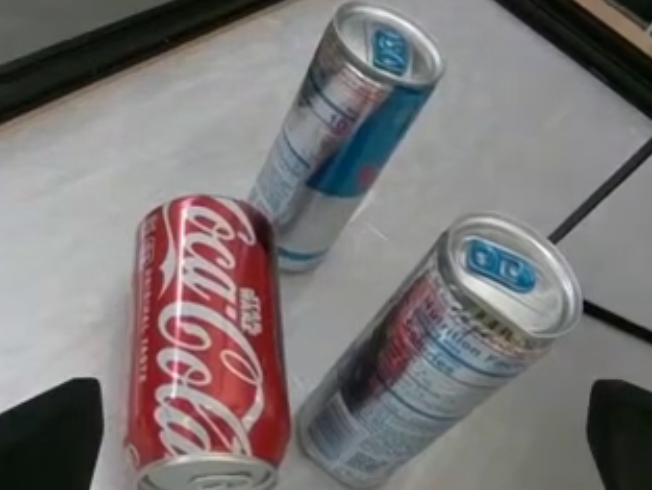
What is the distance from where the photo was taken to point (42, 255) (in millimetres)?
315

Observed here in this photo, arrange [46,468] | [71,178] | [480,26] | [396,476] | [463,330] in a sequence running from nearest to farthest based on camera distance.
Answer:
[46,468], [463,330], [396,476], [71,178], [480,26]

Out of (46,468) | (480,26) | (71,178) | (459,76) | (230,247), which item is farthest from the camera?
(480,26)

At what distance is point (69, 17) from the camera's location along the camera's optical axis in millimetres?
1703

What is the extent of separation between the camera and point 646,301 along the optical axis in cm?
47.9

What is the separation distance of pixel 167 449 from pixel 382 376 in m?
0.08

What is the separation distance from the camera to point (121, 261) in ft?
1.08

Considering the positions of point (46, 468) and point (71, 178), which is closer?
point (46, 468)

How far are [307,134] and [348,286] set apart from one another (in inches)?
4.22

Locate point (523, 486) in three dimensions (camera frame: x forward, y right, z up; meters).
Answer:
(0.344, 0.100, -0.124)

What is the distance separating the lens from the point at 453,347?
0.23 meters

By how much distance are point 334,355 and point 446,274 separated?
0.14 m

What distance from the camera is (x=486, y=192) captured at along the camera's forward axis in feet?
1.58

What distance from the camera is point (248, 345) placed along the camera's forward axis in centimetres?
25.1

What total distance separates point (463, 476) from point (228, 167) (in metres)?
0.21

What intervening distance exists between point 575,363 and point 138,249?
0.896ft

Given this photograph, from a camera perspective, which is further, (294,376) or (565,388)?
(565,388)

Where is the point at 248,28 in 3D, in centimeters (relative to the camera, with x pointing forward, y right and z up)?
(49.3, -5.7, 15.5)

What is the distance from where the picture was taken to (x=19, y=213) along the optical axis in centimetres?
32.3

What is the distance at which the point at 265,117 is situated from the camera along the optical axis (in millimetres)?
440

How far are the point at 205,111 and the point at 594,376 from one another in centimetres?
28.7

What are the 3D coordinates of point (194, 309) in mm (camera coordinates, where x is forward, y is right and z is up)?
(254, -50, -25)

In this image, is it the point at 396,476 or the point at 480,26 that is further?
the point at 480,26
